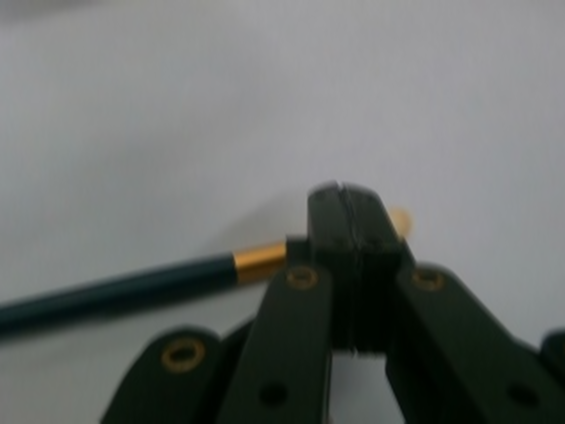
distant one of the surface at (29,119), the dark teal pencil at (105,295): The surface at (29,119).
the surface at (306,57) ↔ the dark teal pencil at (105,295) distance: 5 inches.
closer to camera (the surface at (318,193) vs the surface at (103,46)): The surface at (318,193).
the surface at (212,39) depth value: 6 inches.
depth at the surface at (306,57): 6 inches.
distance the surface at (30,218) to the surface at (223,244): 2 inches.
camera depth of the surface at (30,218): 4 inches.
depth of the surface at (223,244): 4 inches.
